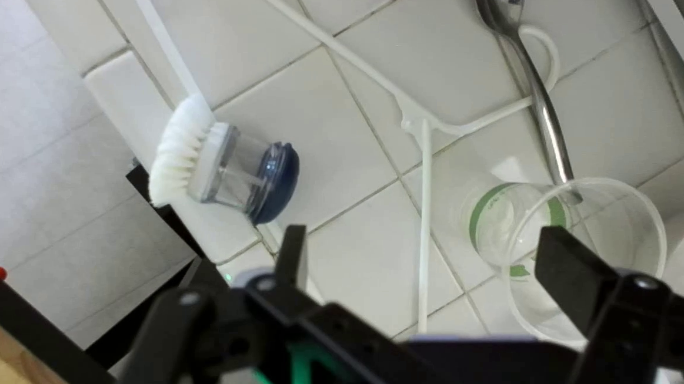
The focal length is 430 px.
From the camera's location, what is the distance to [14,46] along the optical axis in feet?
3.59

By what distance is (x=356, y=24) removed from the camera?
0.30 m

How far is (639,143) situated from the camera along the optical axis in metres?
0.35

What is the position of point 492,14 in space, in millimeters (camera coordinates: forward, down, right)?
(298, -124, 105)

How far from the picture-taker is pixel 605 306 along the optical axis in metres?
0.10

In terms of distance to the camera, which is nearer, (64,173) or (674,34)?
(674,34)

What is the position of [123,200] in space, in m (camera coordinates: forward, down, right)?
(1.200, 0.024, -0.606)

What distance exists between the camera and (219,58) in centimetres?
29.1

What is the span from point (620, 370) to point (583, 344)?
1.082ft

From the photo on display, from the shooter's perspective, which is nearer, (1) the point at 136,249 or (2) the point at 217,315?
(2) the point at 217,315

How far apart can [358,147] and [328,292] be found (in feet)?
0.38

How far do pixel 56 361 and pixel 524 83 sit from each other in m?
0.50

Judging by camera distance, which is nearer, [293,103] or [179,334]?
[179,334]

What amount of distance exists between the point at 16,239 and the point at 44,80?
0.44 m

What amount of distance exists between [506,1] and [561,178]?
14.2cm

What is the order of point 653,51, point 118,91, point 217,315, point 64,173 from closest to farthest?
point 217,315 → point 118,91 → point 653,51 → point 64,173

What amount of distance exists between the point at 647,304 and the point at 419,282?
24.8 centimetres

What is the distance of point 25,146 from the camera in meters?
1.14

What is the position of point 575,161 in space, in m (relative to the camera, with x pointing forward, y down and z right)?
(0.345, -0.025, 0.187)

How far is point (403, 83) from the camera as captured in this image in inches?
12.31

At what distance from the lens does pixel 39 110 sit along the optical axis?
113.2 cm

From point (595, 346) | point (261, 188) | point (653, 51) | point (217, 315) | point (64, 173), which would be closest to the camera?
point (595, 346)

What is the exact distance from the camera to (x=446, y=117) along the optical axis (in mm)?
322
